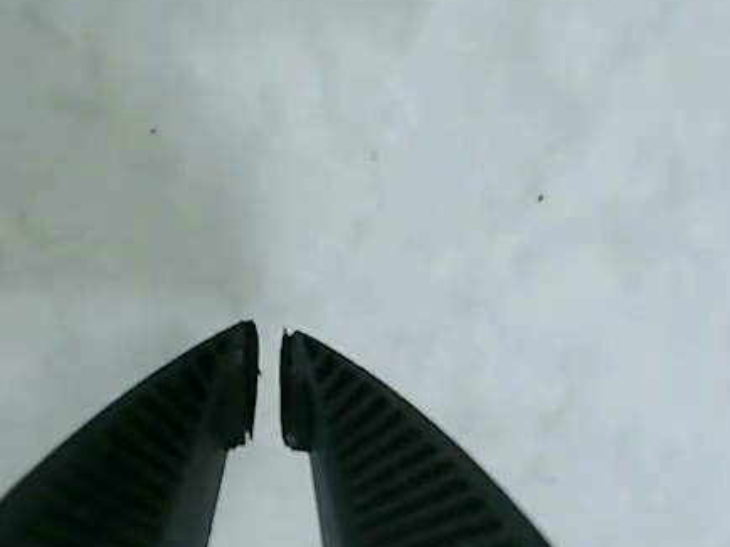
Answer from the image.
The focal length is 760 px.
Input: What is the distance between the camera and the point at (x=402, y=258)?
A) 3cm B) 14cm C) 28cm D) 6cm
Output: B)
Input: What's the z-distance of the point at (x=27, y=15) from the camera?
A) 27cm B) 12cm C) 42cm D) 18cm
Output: B)
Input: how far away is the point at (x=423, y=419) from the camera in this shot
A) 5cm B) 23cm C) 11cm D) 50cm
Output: C)
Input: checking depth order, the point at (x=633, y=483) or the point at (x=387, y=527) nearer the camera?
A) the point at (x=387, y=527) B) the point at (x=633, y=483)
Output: A)
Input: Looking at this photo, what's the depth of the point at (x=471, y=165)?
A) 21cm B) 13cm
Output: B)
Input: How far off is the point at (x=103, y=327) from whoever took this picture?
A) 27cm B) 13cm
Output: B)
